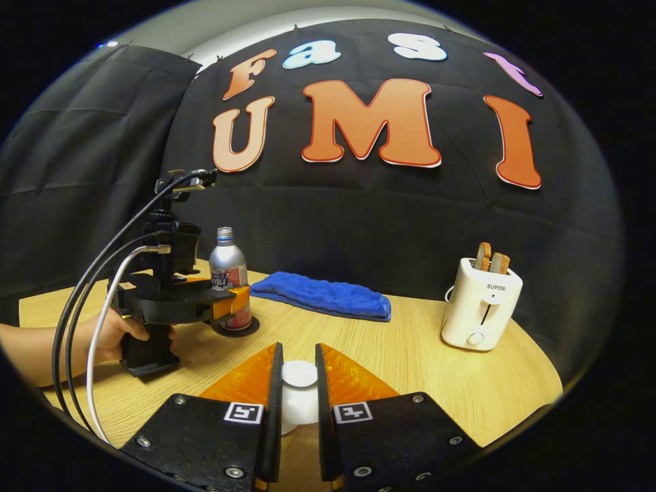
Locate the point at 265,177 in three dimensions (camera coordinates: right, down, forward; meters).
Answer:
(-0.191, -0.249, 0.639)

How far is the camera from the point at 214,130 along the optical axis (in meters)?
0.687

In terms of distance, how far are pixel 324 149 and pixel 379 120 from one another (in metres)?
0.184

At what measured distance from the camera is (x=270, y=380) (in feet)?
0.314

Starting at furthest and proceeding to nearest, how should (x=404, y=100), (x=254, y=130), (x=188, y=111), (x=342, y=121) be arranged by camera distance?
(x=188, y=111)
(x=254, y=130)
(x=342, y=121)
(x=404, y=100)

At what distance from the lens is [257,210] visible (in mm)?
673

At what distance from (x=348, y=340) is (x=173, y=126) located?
1278 mm

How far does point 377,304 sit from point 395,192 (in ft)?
1.005

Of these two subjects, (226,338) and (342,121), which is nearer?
(226,338)

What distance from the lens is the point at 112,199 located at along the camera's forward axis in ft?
1.814

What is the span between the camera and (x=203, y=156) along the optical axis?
0.726 meters

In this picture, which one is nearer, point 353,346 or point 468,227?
point 353,346

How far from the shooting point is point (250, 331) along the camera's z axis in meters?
0.350

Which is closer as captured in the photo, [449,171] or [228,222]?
[449,171]

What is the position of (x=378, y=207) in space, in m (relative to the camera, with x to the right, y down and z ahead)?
(0.130, -0.111, 0.542)

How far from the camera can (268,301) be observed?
50.6 centimetres

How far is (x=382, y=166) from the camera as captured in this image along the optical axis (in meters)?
0.510

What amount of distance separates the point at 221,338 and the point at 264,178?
1.777 feet

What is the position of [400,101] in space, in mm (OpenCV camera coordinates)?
(209, -429, 434)

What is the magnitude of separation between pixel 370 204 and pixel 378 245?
0.122 meters

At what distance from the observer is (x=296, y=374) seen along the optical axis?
10.8cm

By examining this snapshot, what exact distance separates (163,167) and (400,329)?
1.217 metres

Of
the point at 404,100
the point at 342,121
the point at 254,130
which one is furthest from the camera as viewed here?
the point at 254,130
